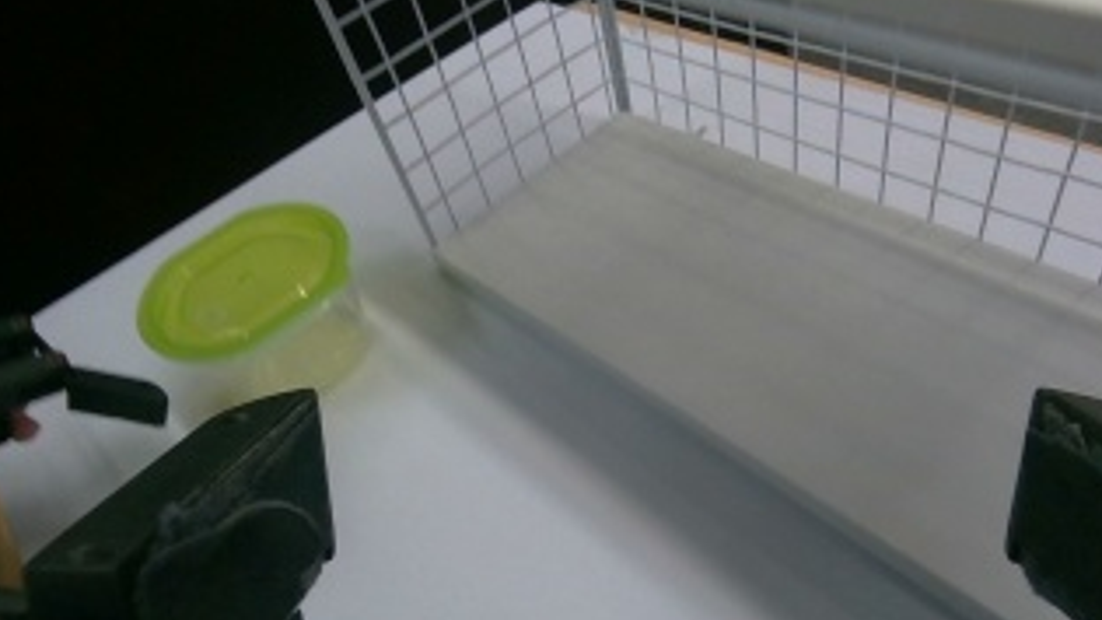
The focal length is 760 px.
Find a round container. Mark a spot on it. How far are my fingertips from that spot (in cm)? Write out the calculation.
Where the fingertips would meet: pixel (664, 422), depth: about 11.2 cm
Round container: pixel (246, 313), depth: about 34.1 cm
Forward = object depth - fingertip depth = 34.1 - 11.2 = 22.9 cm
Right of the fingertips: about -17.0 cm
Down from the fingertips: about -3.5 cm
Total distance = sqrt(forward^2 + right^2 + down^2) = sqrt(22.9^2 + (-17.0)^2 + (-3.5)^2) = 28.7 cm
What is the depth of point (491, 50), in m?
0.58
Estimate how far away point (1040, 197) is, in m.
0.38
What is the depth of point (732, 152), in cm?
42.1
